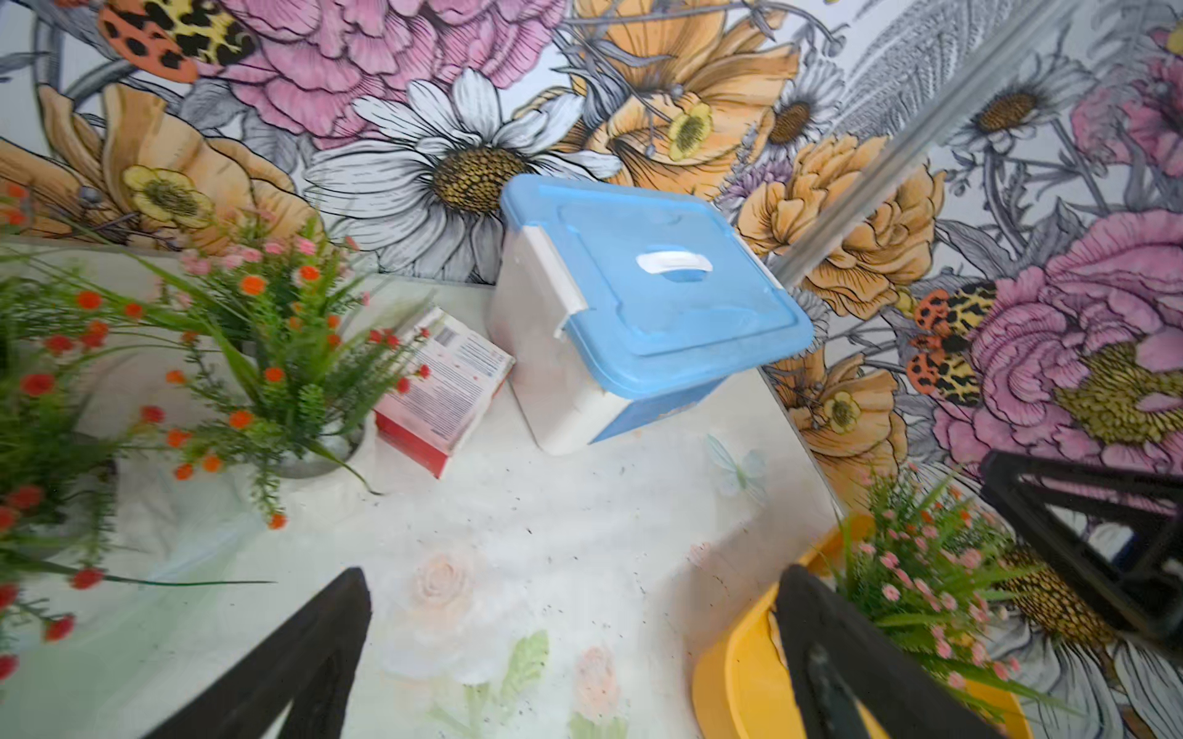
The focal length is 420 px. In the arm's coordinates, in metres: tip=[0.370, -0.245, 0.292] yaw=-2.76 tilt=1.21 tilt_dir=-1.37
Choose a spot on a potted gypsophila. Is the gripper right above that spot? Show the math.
Potted gypsophila: at (273, 298)
Where the gripper would land: (412, 686)
Offset right in the picture ≈ -0.138 m
Offset up in the picture ≈ 0.161 m
Picture right, in the arm's axes = (cos(yaw), sin(yaw)) = (cos(-2.76), sin(-2.76)) = (-0.928, -0.372)
Picture up, in the arm's axes = (-sin(yaw), cos(yaw)) = (0.372, -0.928)
Move = offset right × picture right + offset up × picture up = -0.138 × (-0.928, -0.372) + 0.161 × (0.372, -0.928) = (0.188, -0.098) m
Target = tip + move = (0.370, -0.245) + (0.188, -0.098) = (0.558, -0.343) m
Distance to move = √(0.188² + (-0.098)²) = 0.212 m
Lined up (within 0.02 m)? 0.212 ≥ 0.02, so no
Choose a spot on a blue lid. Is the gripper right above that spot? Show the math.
Blue lid: at (679, 324)
Where the gripper would land: (412, 686)
Offset right in the picture ≈ 0.151 m
Offset up in the picture ≈ 0.240 m
Picture right, in the arm's axes = (cos(yaw), sin(yaw)) = (cos(-2.76), sin(-2.76)) = (-0.928, -0.372)
Picture up, in the arm's axes = (-sin(yaw), cos(yaw)) = (0.372, -0.928)
Move = offset right × picture right + offset up × picture up = 0.151 × (-0.928, -0.372) + 0.240 × (0.372, -0.928) = (-0.051, -0.279) m
Target = tip + move = (0.370, -0.245) + (-0.051, -0.279) = (0.319, -0.524) m
Distance to move = √((-0.051)² + (-0.279)²) = 0.284 m
Lined up (within 0.02 m)? 0.284 ≥ 0.02, so no
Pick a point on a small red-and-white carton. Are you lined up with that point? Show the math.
Small red-and-white carton: at (429, 417)
Where the gripper would land: (412, 686)
Offset right in the picture ≈ -0.034 m, after correcting for the viewing angle (in raw pixels, the point is right of the landing spot)
Offset up in the picture ≈ 0.178 m
Picture right, in the arm's axes = (cos(yaw), sin(yaw)) = (cos(-2.76), sin(-2.76)) = (-0.928, -0.372)
Picture up, in the arm's axes = (-sin(yaw), cos(yaw)) = (0.372, -0.928)
Move = offset right × picture right + offset up × picture up = -0.034 × (-0.928, -0.372) + 0.178 × (0.372, -0.928) = (0.098, -0.153) m
Target = tip + move = (0.370, -0.245) + (0.098, -0.153) = (0.468, -0.398) m
Distance to move = √(0.098² + (-0.153)²) = 0.182 m
Lined up (within 0.02 m)? 0.182 ≥ 0.02, so no
